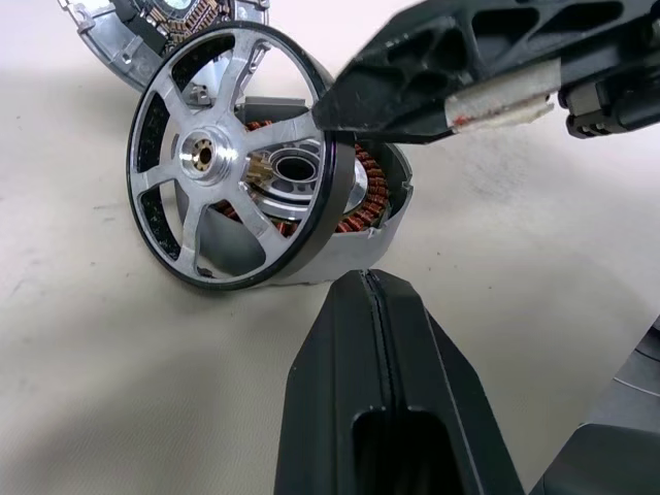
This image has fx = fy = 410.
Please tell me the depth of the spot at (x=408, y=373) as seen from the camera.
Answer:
61 millimeters
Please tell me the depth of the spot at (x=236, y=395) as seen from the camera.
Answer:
117 millimeters
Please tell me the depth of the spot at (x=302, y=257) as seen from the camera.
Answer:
122 millimeters
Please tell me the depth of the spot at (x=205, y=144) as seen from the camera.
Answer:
121 millimeters
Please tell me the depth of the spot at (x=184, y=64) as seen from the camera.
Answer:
140 millimeters
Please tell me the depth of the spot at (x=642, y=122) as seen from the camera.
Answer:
96 millimeters
